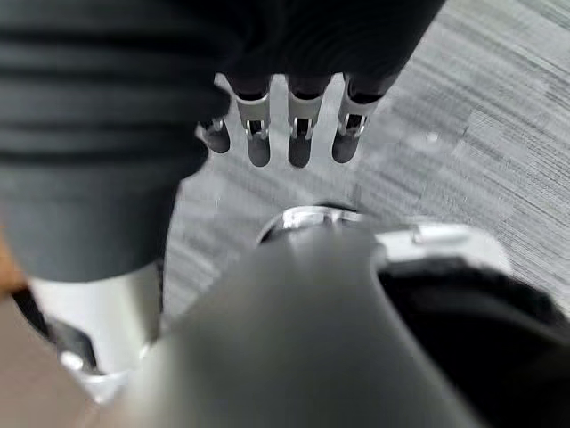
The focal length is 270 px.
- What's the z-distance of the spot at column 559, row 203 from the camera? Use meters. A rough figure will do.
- 0.55 meters
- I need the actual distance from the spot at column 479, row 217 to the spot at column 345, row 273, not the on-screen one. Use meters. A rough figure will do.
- 0.61 meters
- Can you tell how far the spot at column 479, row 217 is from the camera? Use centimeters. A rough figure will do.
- 58 centimeters
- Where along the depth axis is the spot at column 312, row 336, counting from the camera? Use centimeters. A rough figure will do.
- 9 centimeters
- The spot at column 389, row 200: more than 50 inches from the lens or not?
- no
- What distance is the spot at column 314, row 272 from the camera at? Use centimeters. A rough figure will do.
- 13 centimeters
